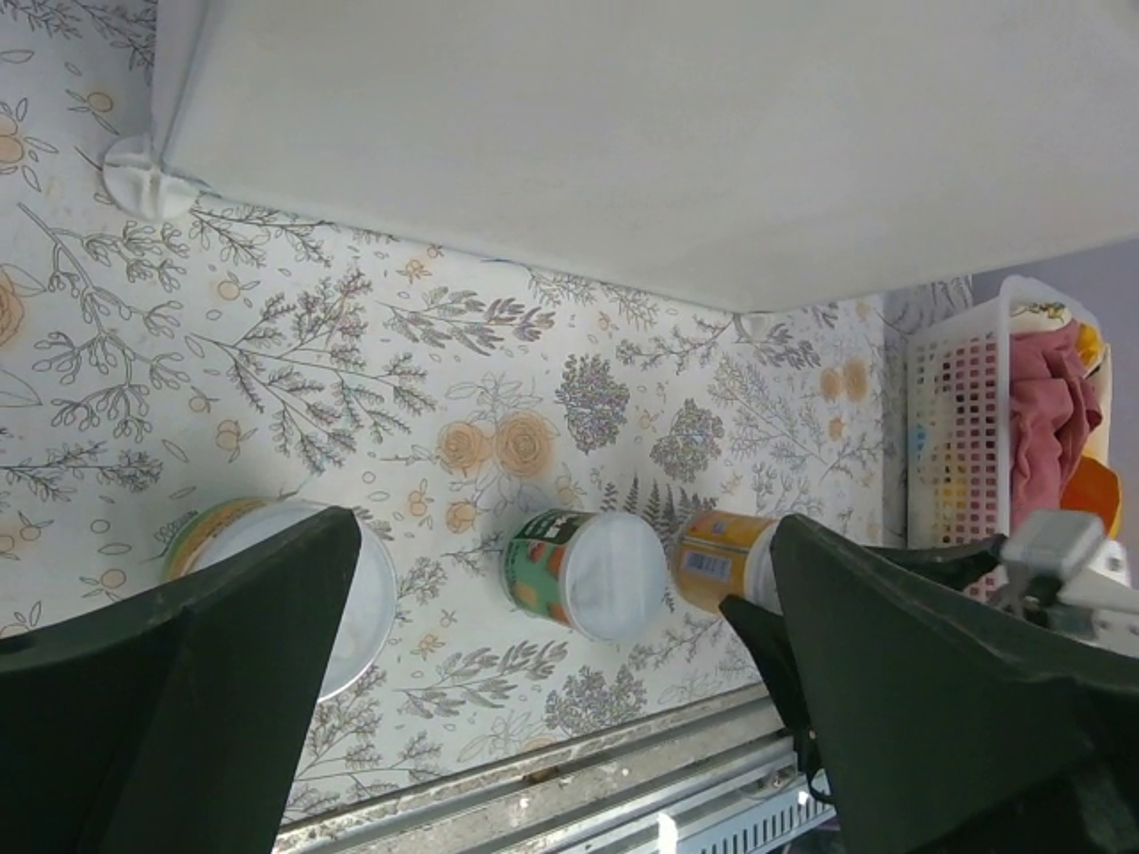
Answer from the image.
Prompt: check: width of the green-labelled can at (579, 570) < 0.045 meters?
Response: No

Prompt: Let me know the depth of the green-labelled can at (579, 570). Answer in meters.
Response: 0.350

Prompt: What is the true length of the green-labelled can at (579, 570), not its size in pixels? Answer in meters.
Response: 0.091

